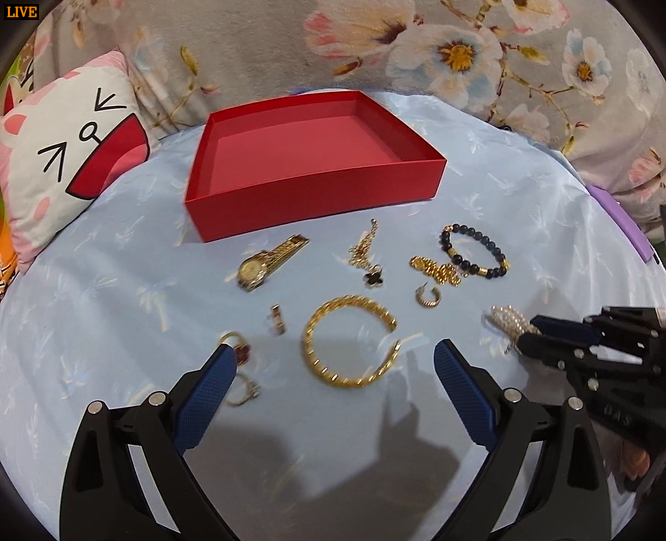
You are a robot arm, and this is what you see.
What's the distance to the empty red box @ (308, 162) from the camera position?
About 28.9 centimeters.
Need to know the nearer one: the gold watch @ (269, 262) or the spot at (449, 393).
The spot at (449, 393).
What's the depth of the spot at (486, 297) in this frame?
About 17.4 centimeters.
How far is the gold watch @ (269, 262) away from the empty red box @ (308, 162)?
About 16.2 centimeters.
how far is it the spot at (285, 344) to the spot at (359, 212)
About 14.4 centimeters.
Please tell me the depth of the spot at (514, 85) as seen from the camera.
About 29.8 centimeters.
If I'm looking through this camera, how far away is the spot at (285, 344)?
About 15.0 centimeters.
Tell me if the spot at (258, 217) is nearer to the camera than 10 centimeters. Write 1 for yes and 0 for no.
0
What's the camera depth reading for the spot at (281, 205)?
About 20.7 centimeters.
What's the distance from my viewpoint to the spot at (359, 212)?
About 23.9 centimeters.
